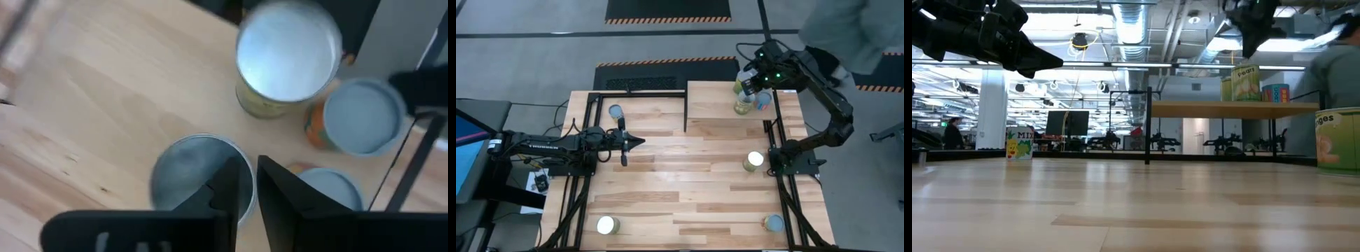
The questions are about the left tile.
What's the lateral misalignment of the blue-lidded can at [364, 115] relative to the jaws?
[1] right by 0.101m
[2] left by 0.101m
=> [1]
Would the hand remain short of the blue-lidded can at [364, 115] following a 0.18m forward move along its axis?
[1] No
[2] Yes
=> [1]
